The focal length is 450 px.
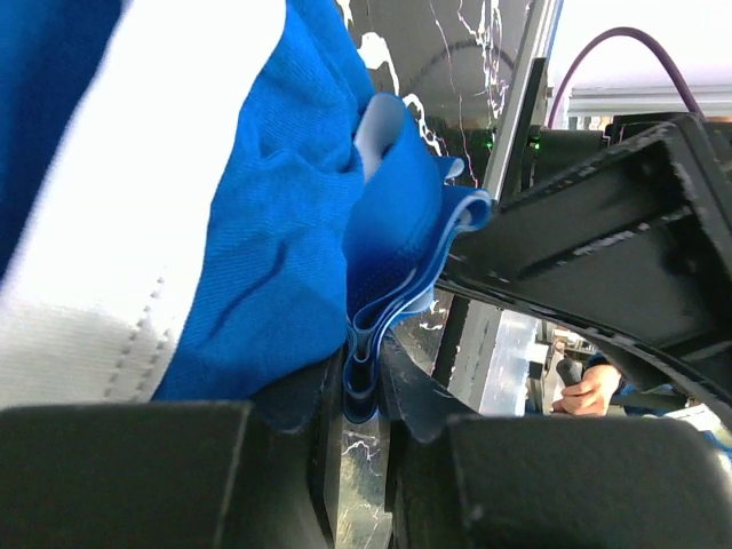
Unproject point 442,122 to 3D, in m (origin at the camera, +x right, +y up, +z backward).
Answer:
(0.038, 0.079, -0.225)

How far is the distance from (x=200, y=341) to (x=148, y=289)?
0.016 metres

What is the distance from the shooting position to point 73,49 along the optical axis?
0.222 feet

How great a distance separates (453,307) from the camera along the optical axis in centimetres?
33.3

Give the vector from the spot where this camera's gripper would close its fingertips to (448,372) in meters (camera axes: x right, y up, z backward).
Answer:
(0.059, -0.047, -0.166)

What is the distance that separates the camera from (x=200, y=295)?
8.3 centimetres

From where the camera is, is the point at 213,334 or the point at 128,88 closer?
the point at 128,88

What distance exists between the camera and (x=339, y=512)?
7.41 inches

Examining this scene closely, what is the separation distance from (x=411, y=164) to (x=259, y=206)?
5.5 cm

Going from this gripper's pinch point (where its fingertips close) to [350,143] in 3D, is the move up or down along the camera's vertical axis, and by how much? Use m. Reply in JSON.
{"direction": "up", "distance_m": 0.053}

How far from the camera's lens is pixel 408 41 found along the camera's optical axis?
17.7 cm

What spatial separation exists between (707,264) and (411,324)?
5.17 inches

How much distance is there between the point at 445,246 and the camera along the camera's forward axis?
5.20 inches

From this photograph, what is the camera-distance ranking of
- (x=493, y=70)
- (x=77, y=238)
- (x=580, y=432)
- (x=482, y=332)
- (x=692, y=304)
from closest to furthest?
(x=580, y=432) < (x=77, y=238) < (x=692, y=304) < (x=493, y=70) < (x=482, y=332)

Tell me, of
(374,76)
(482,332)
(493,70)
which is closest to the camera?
(374,76)

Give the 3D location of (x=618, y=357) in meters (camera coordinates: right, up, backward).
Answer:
(0.111, -0.035, -0.196)

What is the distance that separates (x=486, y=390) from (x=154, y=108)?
0.415 m

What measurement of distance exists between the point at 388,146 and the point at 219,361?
7.2cm

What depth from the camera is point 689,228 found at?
122mm

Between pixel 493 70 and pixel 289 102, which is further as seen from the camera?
pixel 493 70

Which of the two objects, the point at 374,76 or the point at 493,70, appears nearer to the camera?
the point at 374,76

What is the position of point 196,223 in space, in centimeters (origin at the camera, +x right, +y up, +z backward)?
(-3.0, 1.0, -7.7)

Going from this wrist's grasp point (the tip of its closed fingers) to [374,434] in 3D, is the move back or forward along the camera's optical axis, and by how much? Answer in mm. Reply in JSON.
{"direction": "forward", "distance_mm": 60}

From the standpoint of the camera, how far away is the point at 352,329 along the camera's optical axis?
0.121 metres

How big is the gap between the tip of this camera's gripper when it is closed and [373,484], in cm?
10.7

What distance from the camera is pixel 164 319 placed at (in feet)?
0.249
